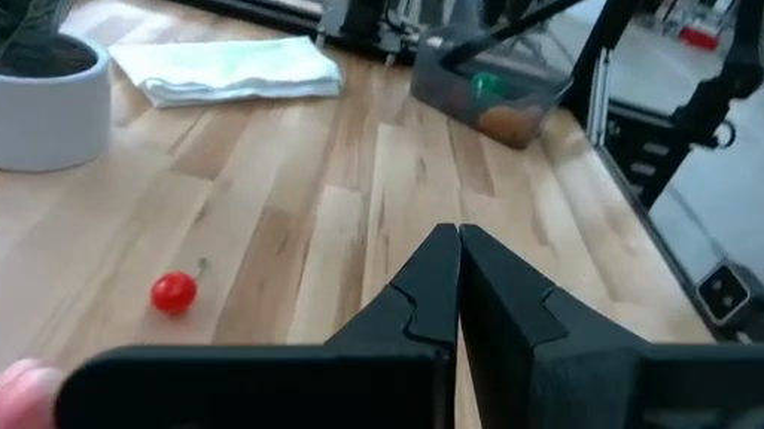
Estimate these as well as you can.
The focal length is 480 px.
Teleop here, how wide is the red cherry so I can set the jaws?
=> 1.0 inches.
